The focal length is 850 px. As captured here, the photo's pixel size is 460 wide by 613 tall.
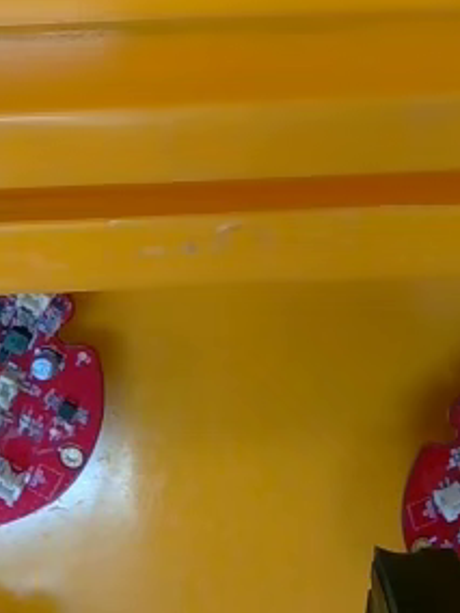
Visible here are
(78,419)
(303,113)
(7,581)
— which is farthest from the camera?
(7,581)

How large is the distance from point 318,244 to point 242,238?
15 mm

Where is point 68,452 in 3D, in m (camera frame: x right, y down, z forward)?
(-0.045, 0.040, 0.242)

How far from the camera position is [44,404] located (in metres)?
0.24

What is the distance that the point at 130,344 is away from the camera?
0.801 feet

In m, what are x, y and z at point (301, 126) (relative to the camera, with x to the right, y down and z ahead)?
(0.013, -0.033, 0.153)

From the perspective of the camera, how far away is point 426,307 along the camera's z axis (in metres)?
0.25

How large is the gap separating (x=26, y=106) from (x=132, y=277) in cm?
3.8

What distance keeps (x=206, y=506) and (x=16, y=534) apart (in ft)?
0.20

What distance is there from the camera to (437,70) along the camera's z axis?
0.551 ft

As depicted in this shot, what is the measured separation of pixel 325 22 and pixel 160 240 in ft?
0.27

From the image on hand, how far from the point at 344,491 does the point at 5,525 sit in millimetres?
102

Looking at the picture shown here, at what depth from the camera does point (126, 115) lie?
0.494 ft

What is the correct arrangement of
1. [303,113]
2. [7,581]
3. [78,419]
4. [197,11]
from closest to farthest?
[303,113], [197,11], [78,419], [7,581]

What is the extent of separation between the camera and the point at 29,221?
159 millimetres

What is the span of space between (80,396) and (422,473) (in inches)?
3.94

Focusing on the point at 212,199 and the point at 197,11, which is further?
the point at 197,11

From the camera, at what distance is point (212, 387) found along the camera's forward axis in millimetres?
253

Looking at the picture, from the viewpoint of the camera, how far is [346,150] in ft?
0.51

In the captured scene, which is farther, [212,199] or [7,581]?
[7,581]

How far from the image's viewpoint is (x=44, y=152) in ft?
0.50

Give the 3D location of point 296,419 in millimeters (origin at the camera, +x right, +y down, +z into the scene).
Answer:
(20, 33, 260)
